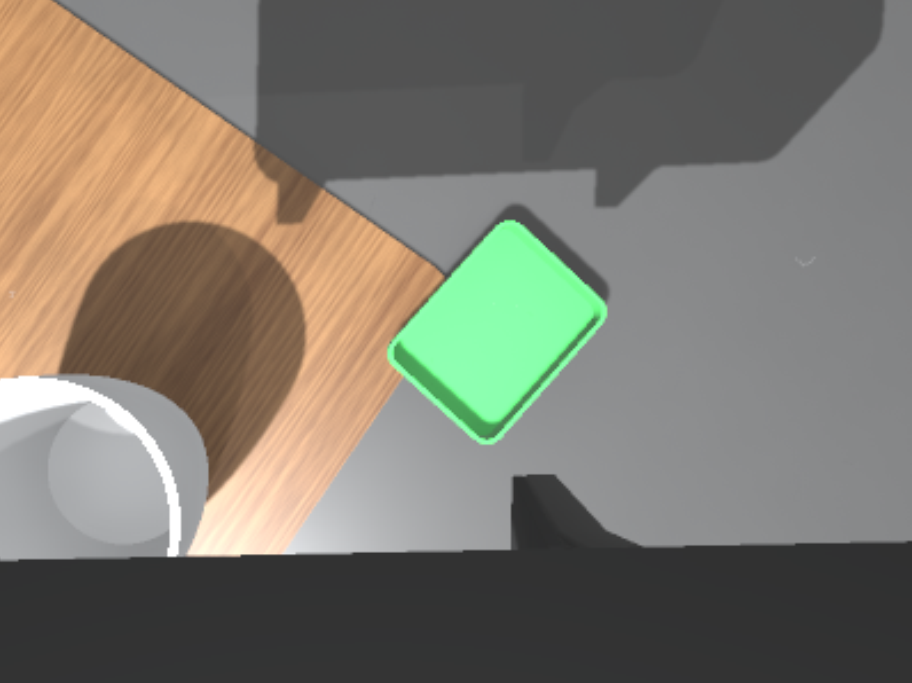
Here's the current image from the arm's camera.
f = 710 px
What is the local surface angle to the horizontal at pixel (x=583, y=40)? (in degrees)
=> 0
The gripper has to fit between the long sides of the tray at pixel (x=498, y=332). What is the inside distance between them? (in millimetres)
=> 50
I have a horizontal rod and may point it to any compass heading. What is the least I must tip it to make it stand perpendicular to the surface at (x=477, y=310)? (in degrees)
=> 90
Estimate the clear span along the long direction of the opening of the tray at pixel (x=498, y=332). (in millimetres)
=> 67
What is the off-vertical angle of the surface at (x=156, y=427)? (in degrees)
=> 1
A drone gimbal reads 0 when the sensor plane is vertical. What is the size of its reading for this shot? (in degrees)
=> 81
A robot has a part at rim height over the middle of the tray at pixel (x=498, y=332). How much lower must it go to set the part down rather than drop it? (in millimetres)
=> 10
